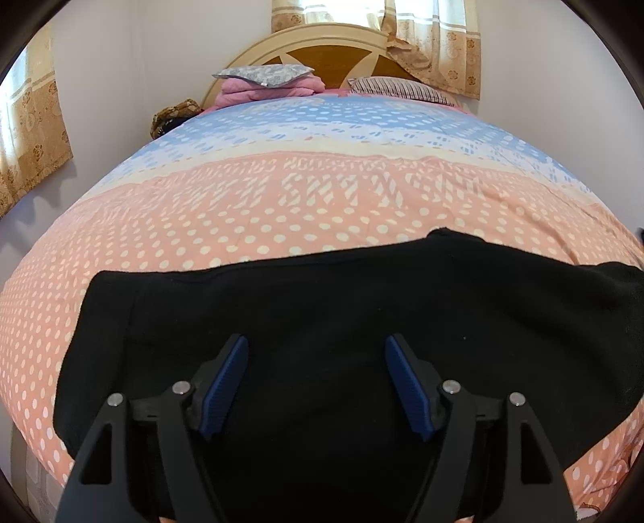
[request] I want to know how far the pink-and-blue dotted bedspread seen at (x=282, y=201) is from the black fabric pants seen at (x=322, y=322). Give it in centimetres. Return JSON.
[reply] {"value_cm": 15.3}
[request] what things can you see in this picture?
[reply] there's a bed with a patterned bedspread, a headboard, pillows, folded pink fabric, curtains, a piece of black cloth and two grippers.
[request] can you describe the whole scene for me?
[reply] it's a bedroom seen through a wide-angle lens, with a large bed filling most of the view. a black piece of fabric is spread across the near end of the bed, with two dark grippers over it. at the far end there's a curved headboard, with patterned curtains and pale walls around it.
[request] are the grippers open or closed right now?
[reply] both grippers look open, with a gap between their fingers.
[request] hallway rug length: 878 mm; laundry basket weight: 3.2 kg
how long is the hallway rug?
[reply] 878 mm
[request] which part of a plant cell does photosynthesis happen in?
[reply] the chloroplasts
